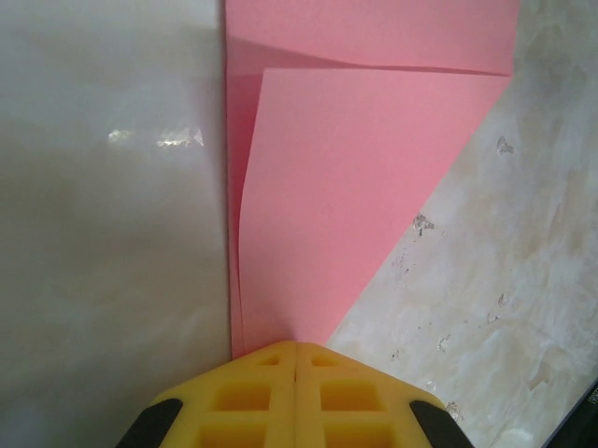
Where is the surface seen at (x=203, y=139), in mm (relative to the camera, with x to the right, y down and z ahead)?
(-17, -17, 70)

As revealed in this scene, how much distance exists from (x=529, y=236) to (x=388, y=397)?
0.142 meters

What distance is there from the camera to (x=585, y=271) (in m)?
0.232

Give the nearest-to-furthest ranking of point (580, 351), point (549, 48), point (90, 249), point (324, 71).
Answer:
point (90, 249), point (324, 71), point (549, 48), point (580, 351)

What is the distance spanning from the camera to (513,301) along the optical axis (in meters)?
0.173

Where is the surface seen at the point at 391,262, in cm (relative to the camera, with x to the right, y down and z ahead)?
(3.0, 1.1, 11.2)

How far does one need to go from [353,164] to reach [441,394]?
0.110 metres

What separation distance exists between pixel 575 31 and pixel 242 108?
0.537 feet

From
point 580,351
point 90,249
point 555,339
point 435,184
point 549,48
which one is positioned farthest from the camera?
point 580,351

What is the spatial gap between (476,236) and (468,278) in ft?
0.055

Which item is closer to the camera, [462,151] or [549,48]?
[462,151]

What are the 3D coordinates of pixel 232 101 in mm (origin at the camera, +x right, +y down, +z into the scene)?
(-12, -24, 71)

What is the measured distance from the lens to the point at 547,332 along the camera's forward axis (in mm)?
213

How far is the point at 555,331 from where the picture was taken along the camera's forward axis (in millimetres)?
222

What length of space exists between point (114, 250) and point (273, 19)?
0.177 ft

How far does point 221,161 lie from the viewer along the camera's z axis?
73mm

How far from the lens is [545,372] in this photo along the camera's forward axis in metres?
0.226

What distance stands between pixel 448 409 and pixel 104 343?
14.6 centimetres

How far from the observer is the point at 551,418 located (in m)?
0.257

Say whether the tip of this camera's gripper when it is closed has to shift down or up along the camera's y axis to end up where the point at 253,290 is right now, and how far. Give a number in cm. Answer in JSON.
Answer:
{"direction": "up", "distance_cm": 2.0}

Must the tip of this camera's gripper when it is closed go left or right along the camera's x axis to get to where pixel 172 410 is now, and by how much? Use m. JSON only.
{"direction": "left", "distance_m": 0.021}

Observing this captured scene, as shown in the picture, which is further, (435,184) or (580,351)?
(580,351)

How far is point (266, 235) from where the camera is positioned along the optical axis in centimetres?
8.3

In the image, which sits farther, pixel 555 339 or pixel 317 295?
pixel 555 339

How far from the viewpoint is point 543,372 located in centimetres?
22.3

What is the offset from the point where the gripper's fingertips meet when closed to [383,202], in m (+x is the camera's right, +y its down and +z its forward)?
(0.025, -0.041, 0.010)

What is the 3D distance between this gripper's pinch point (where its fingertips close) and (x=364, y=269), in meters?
0.032
